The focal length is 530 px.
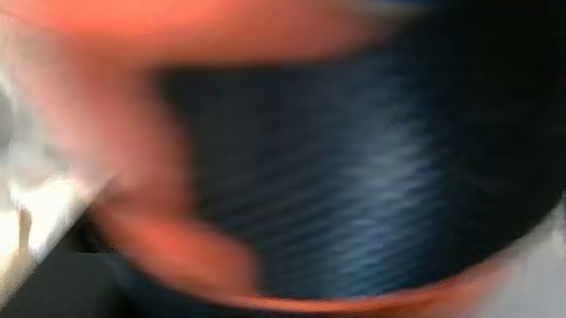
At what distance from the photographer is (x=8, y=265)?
13.8cm

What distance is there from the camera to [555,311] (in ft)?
0.441

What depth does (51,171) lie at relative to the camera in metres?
0.150

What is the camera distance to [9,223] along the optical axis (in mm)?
141

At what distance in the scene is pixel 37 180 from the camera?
0.484 feet

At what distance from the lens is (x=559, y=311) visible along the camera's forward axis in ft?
0.441
